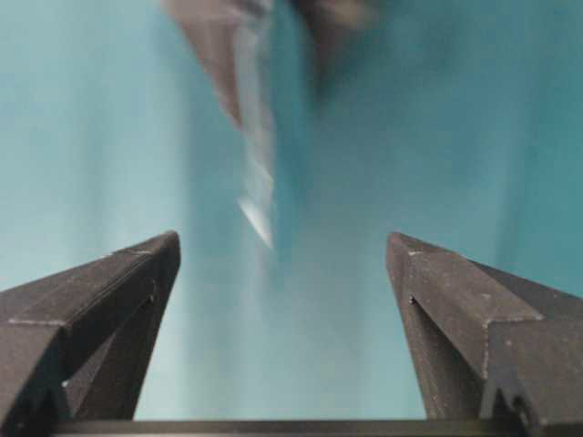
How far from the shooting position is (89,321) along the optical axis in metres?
0.106

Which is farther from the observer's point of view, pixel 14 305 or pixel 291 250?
pixel 291 250

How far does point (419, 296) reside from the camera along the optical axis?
133mm

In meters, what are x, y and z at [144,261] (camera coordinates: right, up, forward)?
(-0.032, -0.008, 0.132)

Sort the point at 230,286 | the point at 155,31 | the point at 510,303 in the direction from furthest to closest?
the point at 230,286
the point at 155,31
the point at 510,303

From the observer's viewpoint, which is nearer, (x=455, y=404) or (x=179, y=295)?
(x=455, y=404)

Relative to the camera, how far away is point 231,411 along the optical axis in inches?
15.89

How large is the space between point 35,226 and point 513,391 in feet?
1.094

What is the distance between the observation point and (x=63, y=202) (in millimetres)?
359

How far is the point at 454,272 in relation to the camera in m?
0.114

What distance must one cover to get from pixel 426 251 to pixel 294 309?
256 mm

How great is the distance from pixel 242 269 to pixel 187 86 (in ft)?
0.383

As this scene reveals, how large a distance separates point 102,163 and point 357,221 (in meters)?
0.158

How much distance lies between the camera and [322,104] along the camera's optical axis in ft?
1.131

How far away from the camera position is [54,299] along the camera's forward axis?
0.104 m

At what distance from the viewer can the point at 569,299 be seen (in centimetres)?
9.6

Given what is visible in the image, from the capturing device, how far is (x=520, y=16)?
1.091ft

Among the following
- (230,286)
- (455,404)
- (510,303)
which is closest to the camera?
(510,303)

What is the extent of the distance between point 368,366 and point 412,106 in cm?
17.2

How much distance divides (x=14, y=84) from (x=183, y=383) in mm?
214

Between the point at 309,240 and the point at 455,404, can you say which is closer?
the point at 455,404

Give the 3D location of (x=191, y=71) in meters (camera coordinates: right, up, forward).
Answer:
(-0.055, 0.089, 0.338)

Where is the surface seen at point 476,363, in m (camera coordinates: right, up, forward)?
(0.033, -0.024, 0.102)
